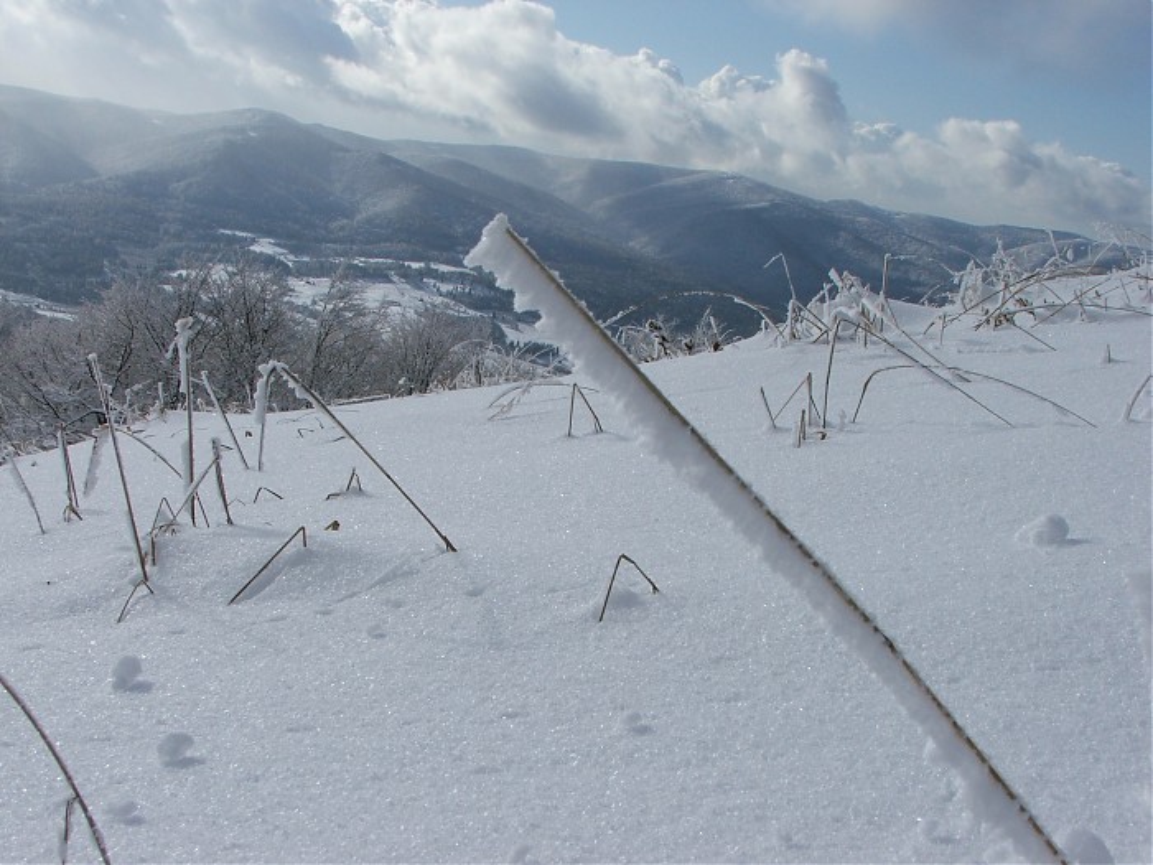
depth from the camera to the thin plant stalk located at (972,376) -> roughly 2.03 m
